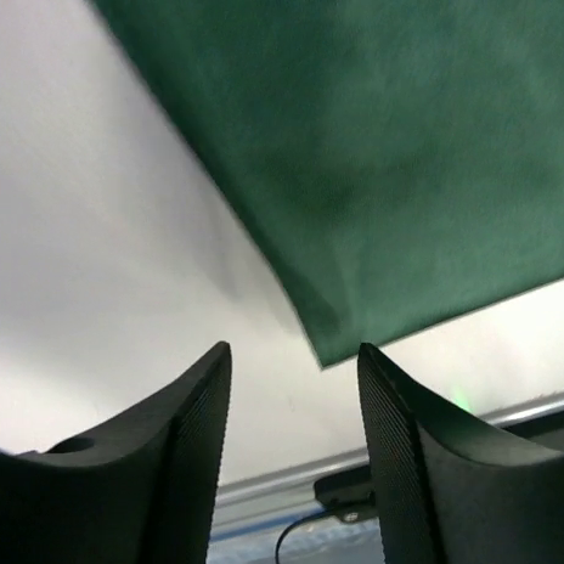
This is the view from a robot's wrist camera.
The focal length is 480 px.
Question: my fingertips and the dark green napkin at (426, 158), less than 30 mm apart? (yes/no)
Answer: no

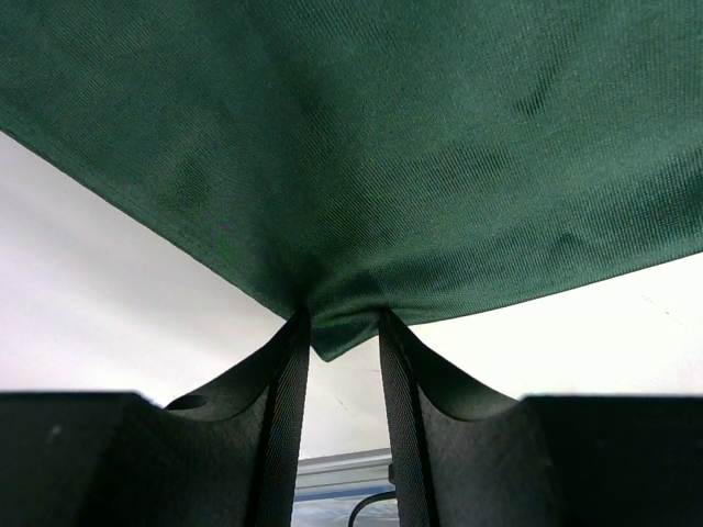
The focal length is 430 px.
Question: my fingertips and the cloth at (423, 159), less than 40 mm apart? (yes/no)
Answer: no

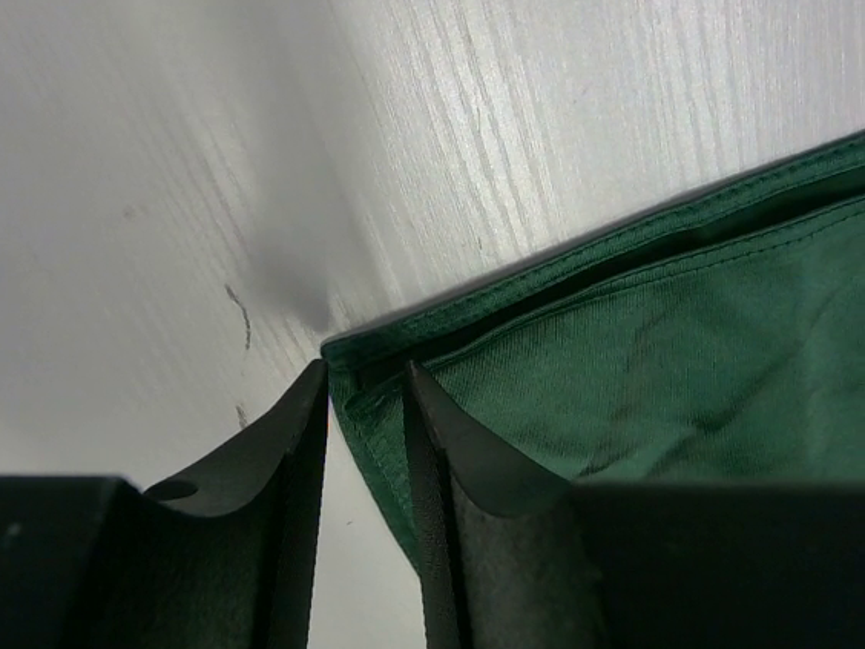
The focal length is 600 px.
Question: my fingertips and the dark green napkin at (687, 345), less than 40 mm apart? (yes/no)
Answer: no

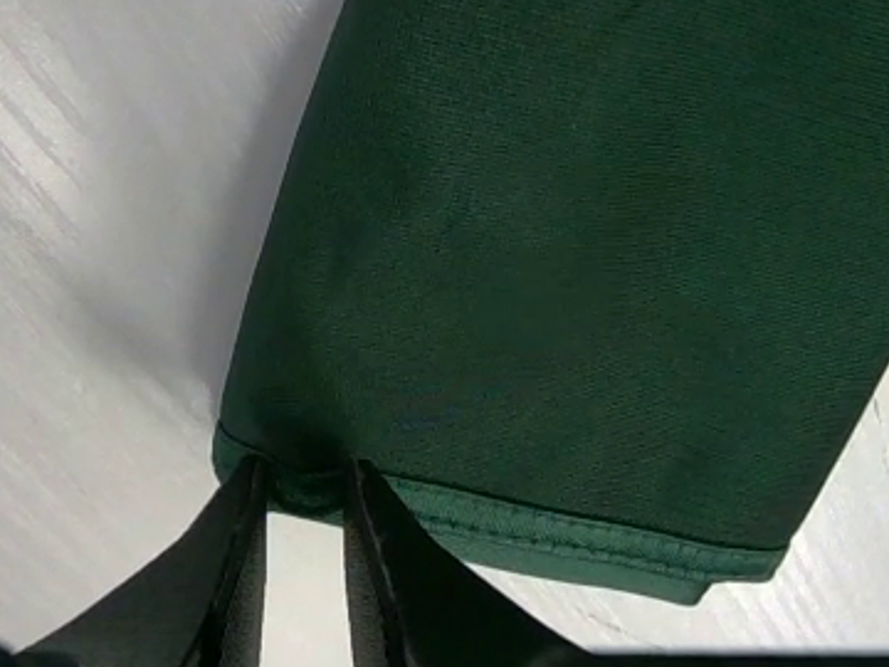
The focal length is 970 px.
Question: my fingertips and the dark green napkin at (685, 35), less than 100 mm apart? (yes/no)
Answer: yes

